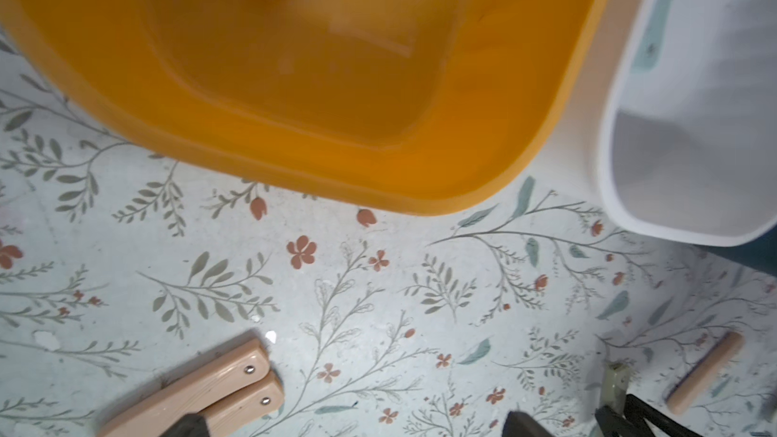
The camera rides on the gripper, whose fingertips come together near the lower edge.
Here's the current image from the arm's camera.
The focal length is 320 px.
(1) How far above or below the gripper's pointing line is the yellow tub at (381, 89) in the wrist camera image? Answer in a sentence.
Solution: Move 8.4 cm up.
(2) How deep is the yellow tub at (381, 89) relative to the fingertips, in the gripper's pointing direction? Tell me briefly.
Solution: Around 10.7 cm to go.
